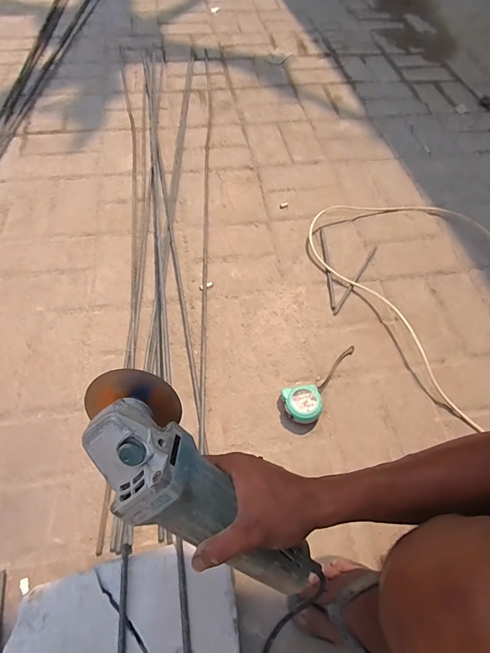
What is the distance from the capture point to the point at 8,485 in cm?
55.6

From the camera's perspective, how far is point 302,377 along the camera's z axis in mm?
673

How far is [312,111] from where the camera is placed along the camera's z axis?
117.8 cm

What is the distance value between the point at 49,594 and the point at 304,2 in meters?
2.42

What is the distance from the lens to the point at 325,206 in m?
0.92

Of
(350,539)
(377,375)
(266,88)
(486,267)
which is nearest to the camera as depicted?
(350,539)

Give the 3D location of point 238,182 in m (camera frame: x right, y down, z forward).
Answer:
(-0.019, -0.395, 0.968)

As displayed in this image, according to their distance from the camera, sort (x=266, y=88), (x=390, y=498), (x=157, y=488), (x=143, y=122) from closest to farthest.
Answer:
(x=157, y=488) < (x=390, y=498) < (x=143, y=122) < (x=266, y=88)

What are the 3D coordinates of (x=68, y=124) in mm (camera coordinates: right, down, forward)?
(-545, -626, 1088)

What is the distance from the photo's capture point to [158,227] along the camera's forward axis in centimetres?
85.7

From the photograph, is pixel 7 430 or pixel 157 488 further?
pixel 7 430

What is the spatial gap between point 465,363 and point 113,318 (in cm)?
71.6

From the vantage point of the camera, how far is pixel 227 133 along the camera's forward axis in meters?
1.09

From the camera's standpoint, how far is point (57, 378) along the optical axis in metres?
0.65

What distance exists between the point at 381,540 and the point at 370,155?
1.01m

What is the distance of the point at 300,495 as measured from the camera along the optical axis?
1.021 ft

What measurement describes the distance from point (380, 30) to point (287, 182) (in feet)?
3.90

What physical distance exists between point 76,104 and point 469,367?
4.505 ft

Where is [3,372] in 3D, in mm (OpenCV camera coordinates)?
(-450, 86, 658)

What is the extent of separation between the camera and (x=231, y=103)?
1.19m

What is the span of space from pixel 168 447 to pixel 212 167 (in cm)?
90.9

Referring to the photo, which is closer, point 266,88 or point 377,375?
point 377,375
